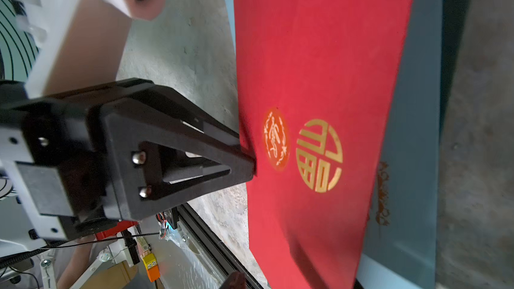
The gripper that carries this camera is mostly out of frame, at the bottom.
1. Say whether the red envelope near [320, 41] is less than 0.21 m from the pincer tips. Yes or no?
yes
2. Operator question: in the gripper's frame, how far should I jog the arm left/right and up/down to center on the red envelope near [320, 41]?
right by 0.011 m; up by 0.093 m
